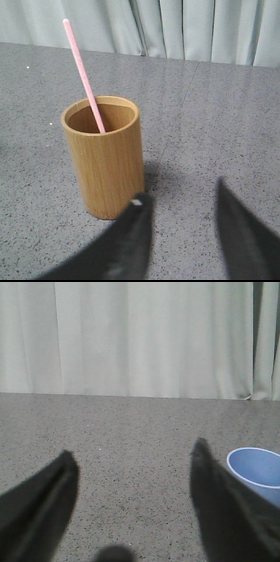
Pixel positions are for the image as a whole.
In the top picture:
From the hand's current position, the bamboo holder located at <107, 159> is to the left.
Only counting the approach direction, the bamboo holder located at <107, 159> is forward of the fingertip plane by 17.4 centimeters.
